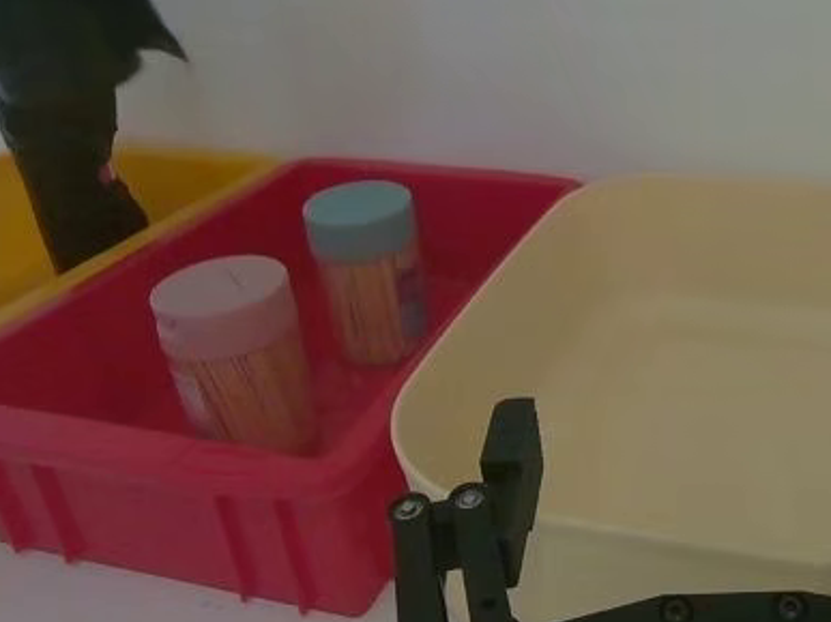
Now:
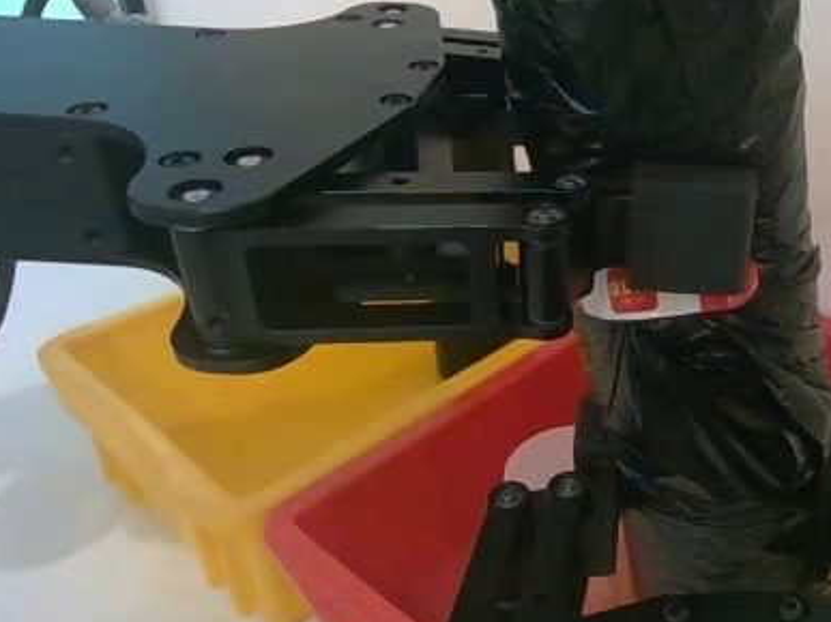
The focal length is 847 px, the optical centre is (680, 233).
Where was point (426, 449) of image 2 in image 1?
[76, 324]
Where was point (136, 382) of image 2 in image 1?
out of view
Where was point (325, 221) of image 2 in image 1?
out of view
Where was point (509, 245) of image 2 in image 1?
moved
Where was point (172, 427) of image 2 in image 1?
out of view
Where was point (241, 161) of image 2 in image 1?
out of view
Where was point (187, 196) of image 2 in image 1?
out of view
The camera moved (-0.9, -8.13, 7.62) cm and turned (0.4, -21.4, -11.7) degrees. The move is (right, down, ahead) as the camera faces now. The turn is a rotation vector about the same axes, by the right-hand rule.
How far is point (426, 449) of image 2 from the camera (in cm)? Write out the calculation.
Same point in image 1: (76, 324)
Lens distortion: too large to triangulate
Depth by eye ≈ 32.7 cm
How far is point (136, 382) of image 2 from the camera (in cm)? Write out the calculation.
Same point in image 1: out of view, so can't triangulate
Depth by eye ≈ 40.3 cm
